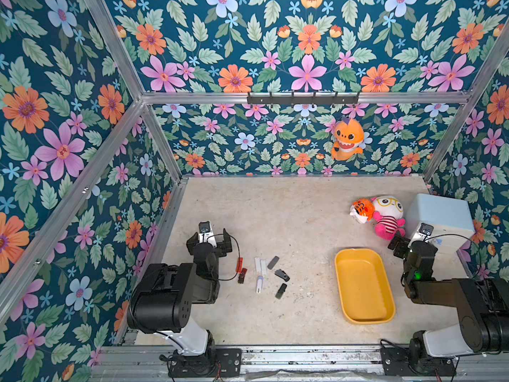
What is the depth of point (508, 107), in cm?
81.5
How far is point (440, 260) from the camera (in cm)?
95.5
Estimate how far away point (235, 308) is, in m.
0.856
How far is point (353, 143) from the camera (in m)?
1.001
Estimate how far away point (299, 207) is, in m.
1.120
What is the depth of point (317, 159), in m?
1.200
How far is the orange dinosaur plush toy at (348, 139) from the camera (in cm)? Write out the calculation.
Real size ≈ 11.4 cm
Edges: (333, 139), (364, 139)
Apparent size = 364 - 333 = 31 px
Focal length ≈ 260 px
Distance = focal length · real size / apparent size = 260 · 11.4 / 31 = 95.6 cm
